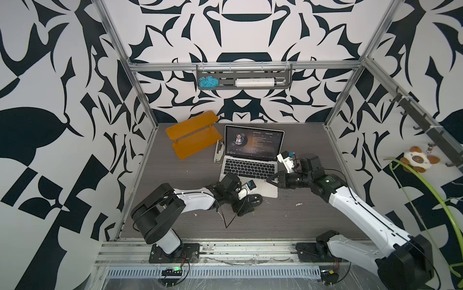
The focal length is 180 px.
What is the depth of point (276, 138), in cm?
93.3
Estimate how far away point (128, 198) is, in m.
0.949
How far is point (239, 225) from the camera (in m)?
0.822
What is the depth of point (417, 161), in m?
0.616
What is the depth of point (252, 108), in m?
1.165
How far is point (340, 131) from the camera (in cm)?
114.7
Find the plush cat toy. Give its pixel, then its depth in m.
(417, 159), 0.612 m
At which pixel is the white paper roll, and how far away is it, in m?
(265, 83), 0.915 m
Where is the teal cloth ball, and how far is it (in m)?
(209, 82), 0.922 m
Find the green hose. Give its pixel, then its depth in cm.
(397, 161), 68.6 cm
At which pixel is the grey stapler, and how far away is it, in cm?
(220, 146), 107.6 cm
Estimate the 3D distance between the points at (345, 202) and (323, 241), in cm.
24.2
